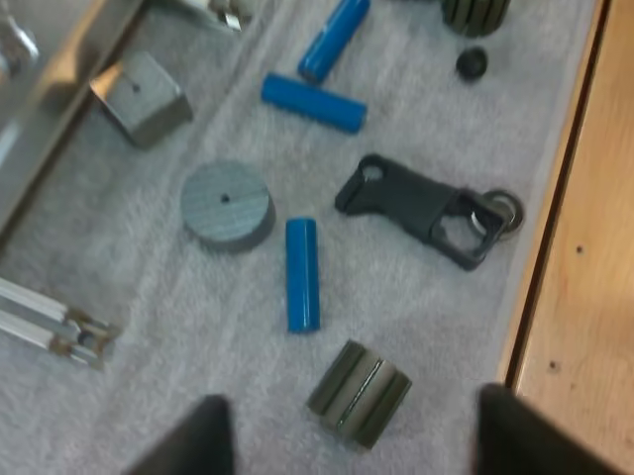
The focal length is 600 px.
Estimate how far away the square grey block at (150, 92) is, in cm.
34.8
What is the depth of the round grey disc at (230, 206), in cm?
33.3
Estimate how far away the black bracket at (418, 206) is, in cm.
34.4
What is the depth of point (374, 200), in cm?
34.9
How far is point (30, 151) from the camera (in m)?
0.338
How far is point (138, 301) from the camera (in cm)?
34.8
